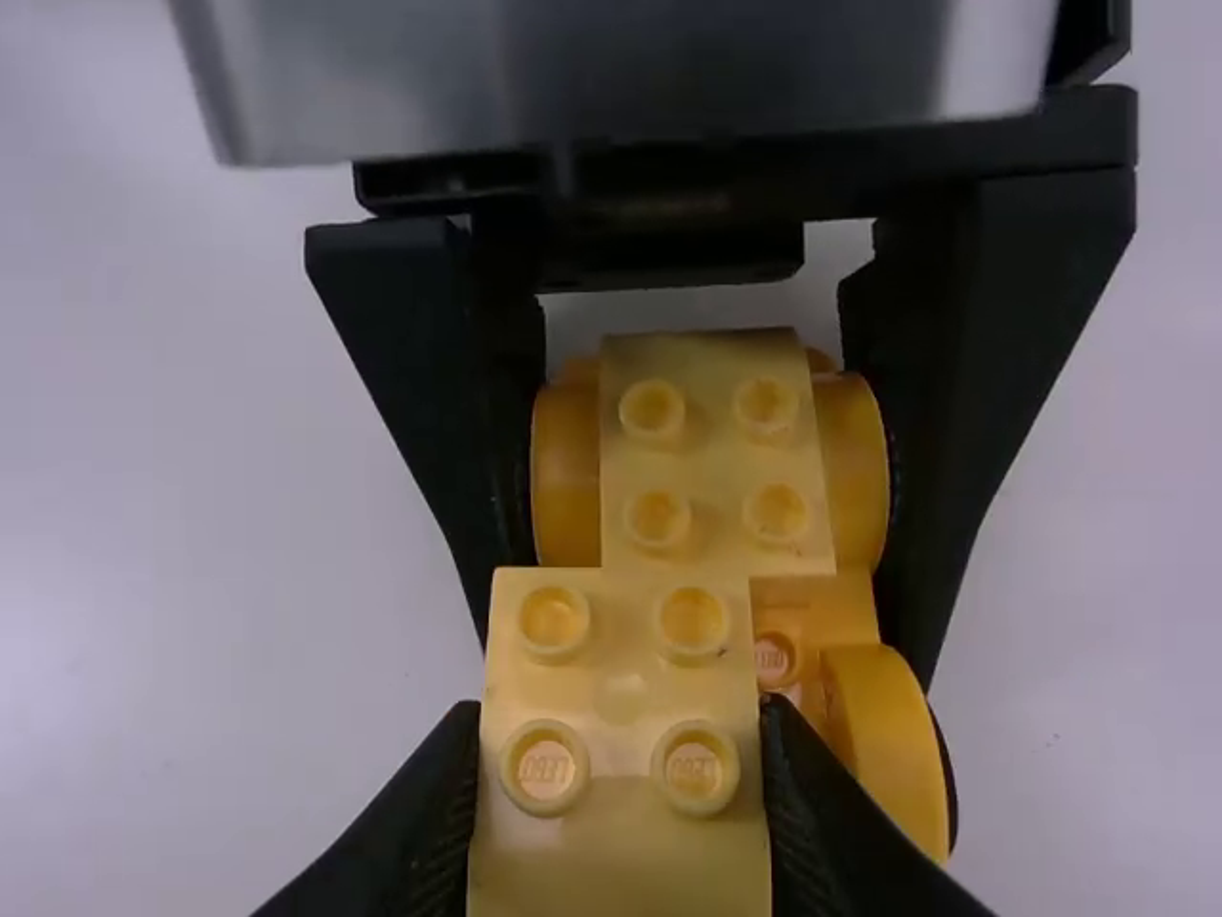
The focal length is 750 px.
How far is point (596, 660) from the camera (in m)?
0.09
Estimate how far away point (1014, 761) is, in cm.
12.6
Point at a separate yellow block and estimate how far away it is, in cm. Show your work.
Pixel: (621, 793)
Opposite edges: (482, 742), (757, 742)
Apparent size = 757 - 482 = 275 px
Physical size: about 3.1 cm
Depth = focal length * physical size / apparent size = 750 * 3.1 / 275 = 8.5 cm
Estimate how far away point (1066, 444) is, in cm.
15.1
